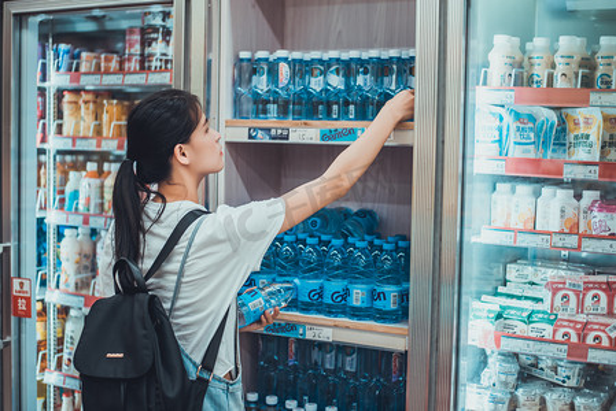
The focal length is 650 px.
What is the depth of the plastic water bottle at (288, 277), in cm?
245.3
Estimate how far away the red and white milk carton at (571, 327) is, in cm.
198.7
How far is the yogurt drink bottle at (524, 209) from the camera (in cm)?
211.1
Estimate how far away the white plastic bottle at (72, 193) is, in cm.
297.9
